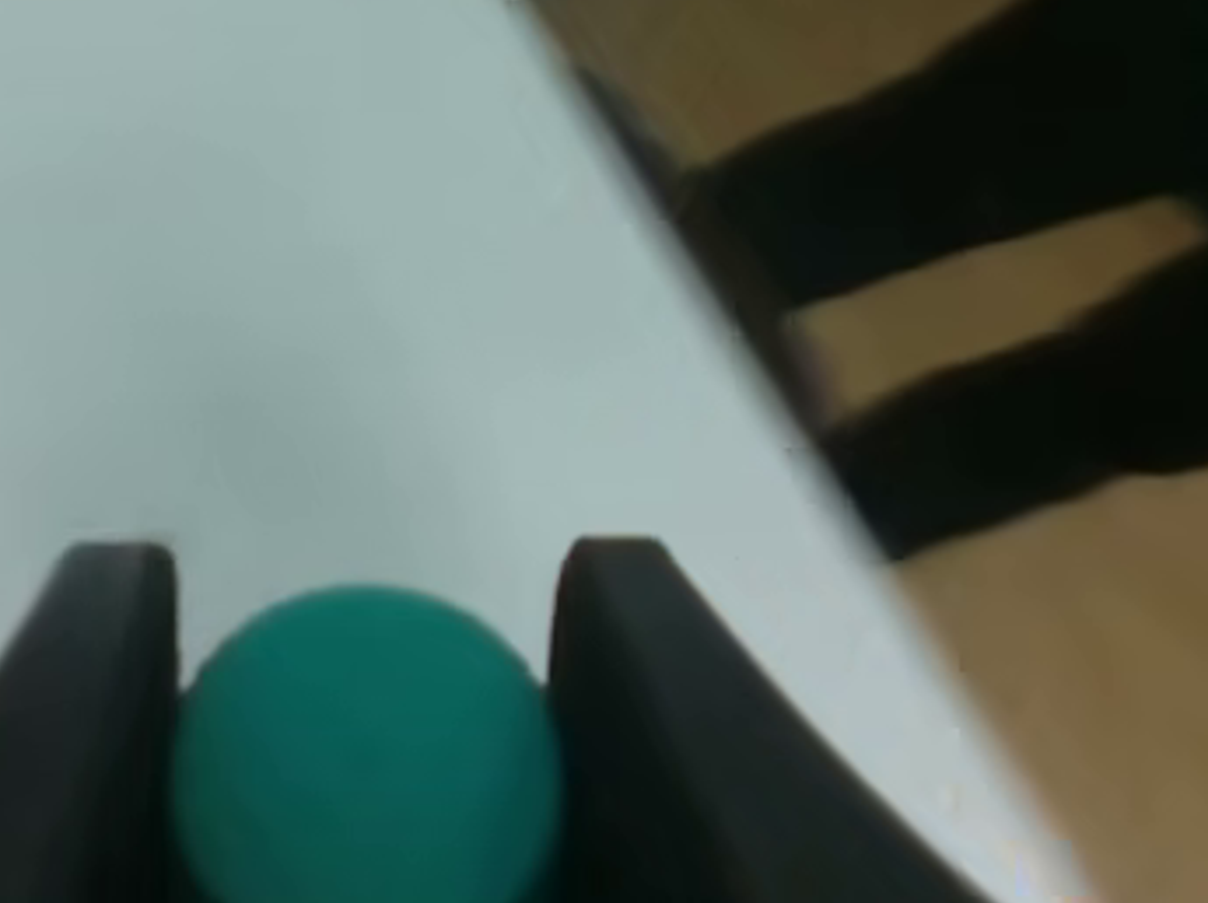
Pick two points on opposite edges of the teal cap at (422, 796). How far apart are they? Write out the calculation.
Physical size ≈ 2.0 cm
Opposite edges: (173, 796), (558, 796)
Size in pixels = 558 - 173 = 385 px
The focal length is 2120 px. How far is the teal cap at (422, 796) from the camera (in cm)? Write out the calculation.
Distance from the camera = focal length * physical size / size in pixels = 2120 * 2.0 / 385 = 11.0 cm
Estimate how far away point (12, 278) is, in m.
0.53
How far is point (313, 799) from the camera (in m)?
0.11
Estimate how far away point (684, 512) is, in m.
0.68
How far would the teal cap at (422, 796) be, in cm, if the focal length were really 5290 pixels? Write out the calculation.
Distance from the camera = focal length * physical size / size in pixels = 5290 * 2.0 / 385 = 27.5 cm
